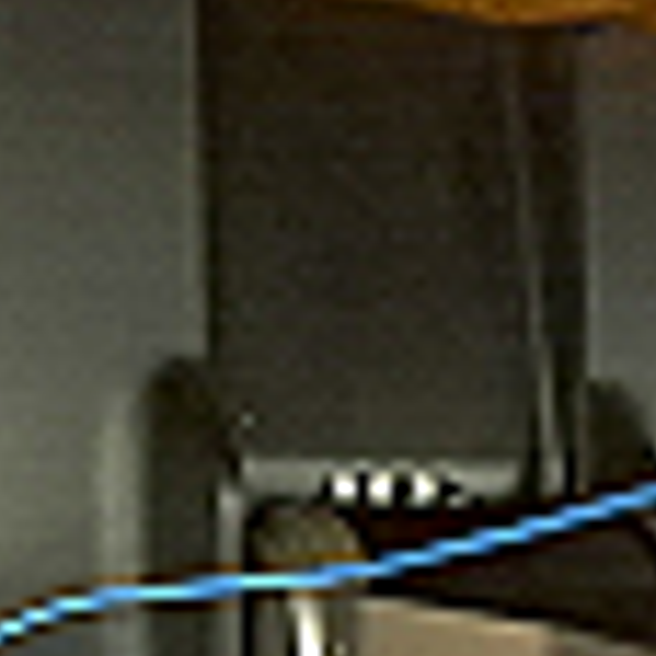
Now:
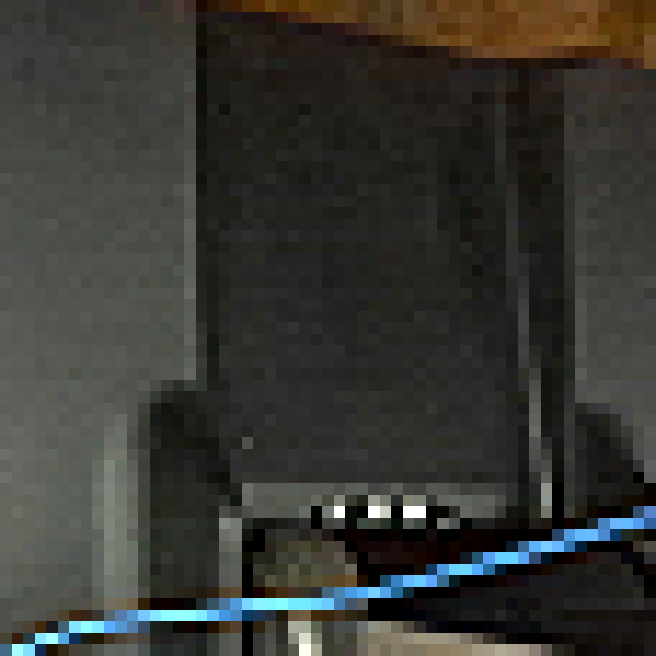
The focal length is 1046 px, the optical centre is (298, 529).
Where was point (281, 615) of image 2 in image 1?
[280, 592]
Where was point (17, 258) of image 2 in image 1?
[16, 228]
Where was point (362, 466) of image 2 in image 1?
[368, 442]
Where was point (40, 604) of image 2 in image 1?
[35, 580]
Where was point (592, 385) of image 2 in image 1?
[604, 361]
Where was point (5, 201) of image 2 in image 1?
[5, 169]
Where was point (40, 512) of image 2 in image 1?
[39, 487]
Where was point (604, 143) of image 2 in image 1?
[619, 112]
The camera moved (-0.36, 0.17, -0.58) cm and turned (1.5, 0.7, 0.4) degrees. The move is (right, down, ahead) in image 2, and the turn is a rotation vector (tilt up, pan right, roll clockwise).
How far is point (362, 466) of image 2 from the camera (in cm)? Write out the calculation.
Same point in image 1: (368, 442)
Lens distortion: small
Corrected for the turn = (368, 442) rotated by (-1.5, -0.7, -0.4) degrees = (355, 469)
Disparity in x = 355 - 362 = -7 px, too small to triangulate
Depth ≈ 48.7 cm
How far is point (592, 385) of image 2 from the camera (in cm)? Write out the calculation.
Same point in image 1: (604, 361)
Lens distortion: small
Corrected for the turn = (604, 361) rotated by (-1.5, -0.7, -0.4) degrees = (588, 387)
Disparity in x = 588 - 592 = -4 px, too small to triangulate
Depth ≈ 50.8 cm
